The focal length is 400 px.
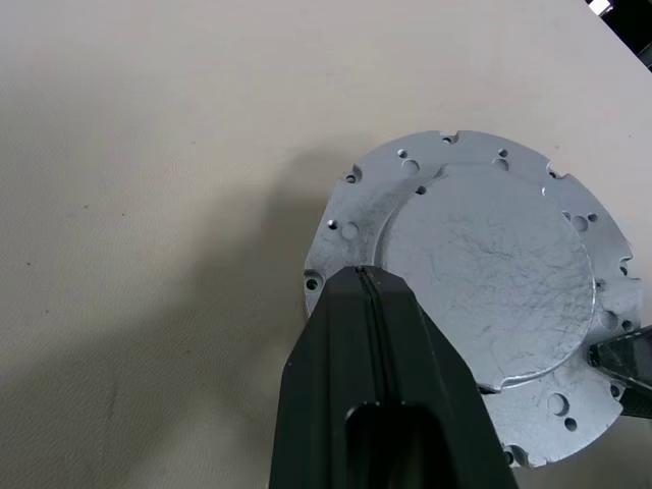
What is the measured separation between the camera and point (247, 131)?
0.144 m

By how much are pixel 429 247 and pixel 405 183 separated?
23mm

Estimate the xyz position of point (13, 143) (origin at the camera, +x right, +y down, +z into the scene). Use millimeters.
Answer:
(-85, -29, 108)

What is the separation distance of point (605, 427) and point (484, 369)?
3.9cm

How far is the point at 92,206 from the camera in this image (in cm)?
11.1

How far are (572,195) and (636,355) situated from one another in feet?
0.167

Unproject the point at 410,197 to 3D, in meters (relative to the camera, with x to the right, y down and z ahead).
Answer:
(0.023, -0.014, 0.108)

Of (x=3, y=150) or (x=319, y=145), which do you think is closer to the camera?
(x=3, y=150)

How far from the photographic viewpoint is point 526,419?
9.6 centimetres

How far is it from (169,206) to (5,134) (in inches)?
1.82

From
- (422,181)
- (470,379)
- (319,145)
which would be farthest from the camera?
(319,145)

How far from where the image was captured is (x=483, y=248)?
0.342 ft

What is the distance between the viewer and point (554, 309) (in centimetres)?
10.2

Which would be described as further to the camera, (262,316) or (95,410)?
(262,316)

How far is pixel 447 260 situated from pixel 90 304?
9.2cm

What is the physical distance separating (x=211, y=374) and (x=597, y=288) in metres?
0.110

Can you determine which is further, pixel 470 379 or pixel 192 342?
pixel 192 342

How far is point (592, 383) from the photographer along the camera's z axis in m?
0.102

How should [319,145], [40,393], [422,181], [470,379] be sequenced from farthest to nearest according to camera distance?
[319,145], [422,181], [40,393], [470,379]

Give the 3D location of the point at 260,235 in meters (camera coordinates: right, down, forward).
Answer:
(-0.021, -0.004, 0.129)

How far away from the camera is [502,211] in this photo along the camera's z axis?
110 millimetres

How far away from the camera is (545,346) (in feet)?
0.321

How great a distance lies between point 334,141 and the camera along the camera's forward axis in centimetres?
16.1
